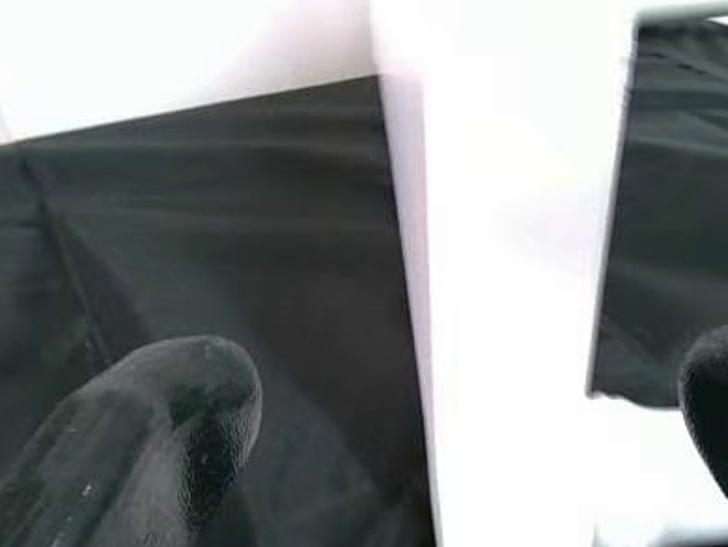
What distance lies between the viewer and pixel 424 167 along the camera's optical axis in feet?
0.502

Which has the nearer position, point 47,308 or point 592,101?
point 592,101

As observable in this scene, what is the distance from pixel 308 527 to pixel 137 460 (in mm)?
162

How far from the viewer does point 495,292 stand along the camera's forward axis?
16.6 centimetres

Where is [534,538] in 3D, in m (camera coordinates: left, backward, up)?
(-0.043, -0.186, -0.067)

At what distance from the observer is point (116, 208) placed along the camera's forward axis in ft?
1.259

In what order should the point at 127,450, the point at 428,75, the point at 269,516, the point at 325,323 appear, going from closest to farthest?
1. the point at 127,450
2. the point at 428,75
3. the point at 269,516
4. the point at 325,323

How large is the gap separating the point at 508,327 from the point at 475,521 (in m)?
0.053

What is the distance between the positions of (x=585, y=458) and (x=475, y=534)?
0.112ft

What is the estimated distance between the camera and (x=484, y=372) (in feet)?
0.578

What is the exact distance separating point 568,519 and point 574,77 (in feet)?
0.355

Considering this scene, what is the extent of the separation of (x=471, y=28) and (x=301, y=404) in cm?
16.0

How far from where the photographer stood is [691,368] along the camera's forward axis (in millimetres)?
94

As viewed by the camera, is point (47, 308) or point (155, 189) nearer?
point (47, 308)

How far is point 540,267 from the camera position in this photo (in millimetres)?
164

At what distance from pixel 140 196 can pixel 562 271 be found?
27.8 cm

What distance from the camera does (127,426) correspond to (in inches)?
2.78

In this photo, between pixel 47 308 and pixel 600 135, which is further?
pixel 47 308

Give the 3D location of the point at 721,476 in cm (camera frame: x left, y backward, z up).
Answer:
(-4.3, -8.8, -2.5)

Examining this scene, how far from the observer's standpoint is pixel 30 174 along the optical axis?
40.4 centimetres

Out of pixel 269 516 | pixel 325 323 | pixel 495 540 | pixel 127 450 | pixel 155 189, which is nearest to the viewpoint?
pixel 127 450

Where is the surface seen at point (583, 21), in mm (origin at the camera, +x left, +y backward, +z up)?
(-39, -135, 44)

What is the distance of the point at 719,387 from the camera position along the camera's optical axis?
0.087m
